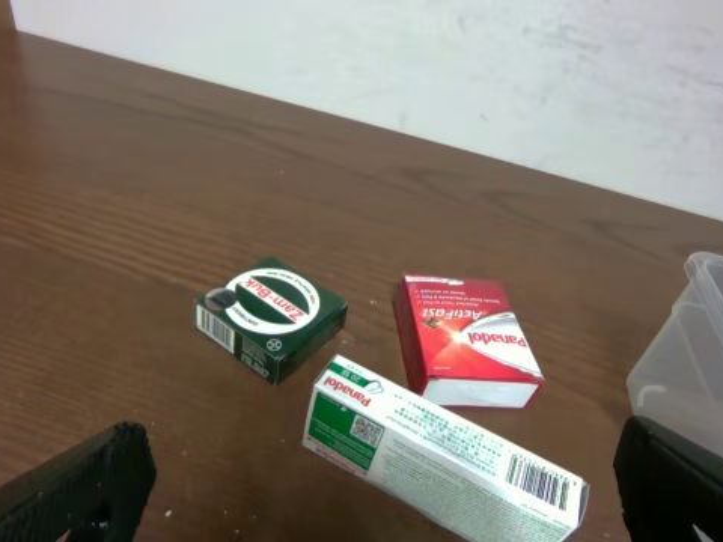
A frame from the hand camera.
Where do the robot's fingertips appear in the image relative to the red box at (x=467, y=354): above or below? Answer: Below
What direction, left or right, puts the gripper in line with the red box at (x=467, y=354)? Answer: Right
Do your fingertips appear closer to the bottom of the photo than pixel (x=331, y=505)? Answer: No
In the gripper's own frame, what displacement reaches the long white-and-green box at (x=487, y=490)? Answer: Right by 47 millimetres, then down by 95 millimetres, then forward by 69 millimetres
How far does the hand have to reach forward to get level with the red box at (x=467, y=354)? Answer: 161 millimetres
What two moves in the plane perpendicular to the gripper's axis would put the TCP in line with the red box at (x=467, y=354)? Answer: Right by 54 millimetres, then down by 94 millimetres
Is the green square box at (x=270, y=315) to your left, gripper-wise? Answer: Yes
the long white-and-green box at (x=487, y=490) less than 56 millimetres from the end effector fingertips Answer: No
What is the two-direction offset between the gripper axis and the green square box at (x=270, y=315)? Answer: Left by 59 millimetres, then down by 73 millimetres
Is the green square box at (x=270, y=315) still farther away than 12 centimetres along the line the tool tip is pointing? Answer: Yes
